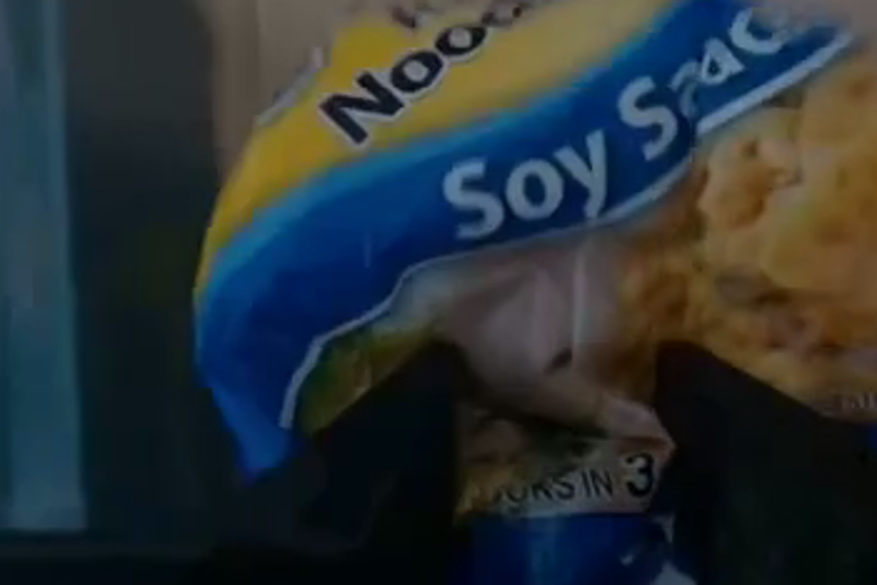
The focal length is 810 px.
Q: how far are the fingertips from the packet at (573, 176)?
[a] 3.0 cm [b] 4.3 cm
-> a
